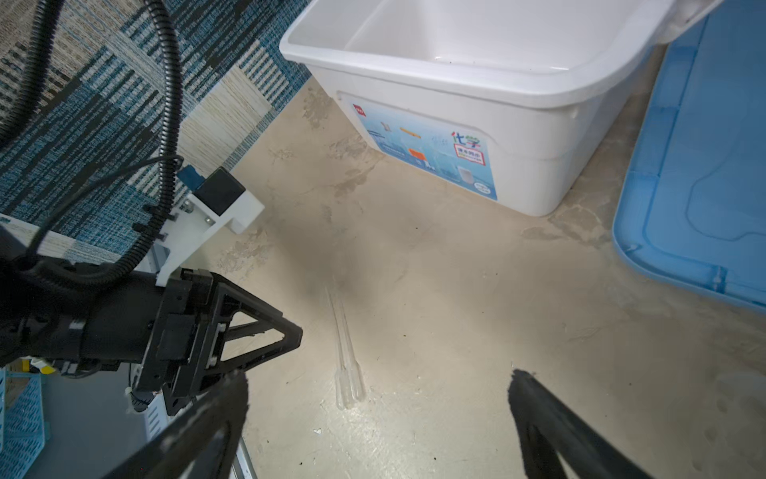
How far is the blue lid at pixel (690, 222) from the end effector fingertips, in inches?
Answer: 11.3
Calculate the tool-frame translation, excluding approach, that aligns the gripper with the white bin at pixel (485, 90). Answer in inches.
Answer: right by 2.4; up by 3.5
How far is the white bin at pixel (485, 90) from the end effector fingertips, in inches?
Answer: 5.8
